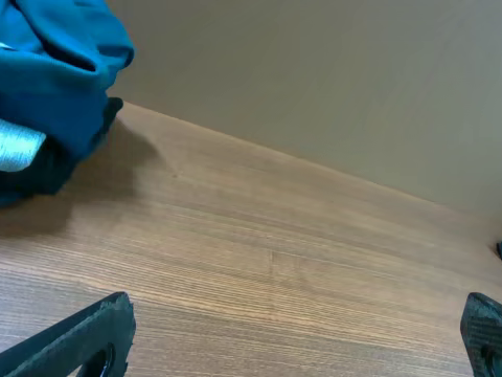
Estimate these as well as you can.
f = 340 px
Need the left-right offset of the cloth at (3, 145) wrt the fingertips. Left by 222 mm
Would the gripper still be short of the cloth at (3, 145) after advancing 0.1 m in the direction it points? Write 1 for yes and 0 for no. 1
